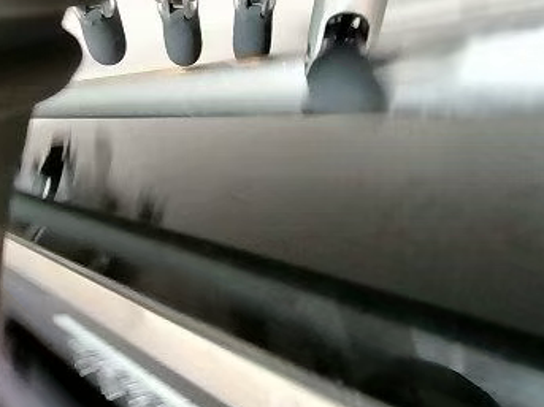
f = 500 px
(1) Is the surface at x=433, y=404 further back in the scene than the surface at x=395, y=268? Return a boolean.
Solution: false
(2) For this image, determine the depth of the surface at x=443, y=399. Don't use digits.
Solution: ten centimetres
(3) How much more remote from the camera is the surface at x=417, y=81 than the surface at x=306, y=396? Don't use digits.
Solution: four centimetres
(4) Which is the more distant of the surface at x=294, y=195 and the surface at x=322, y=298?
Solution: the surface at x=294, y=195
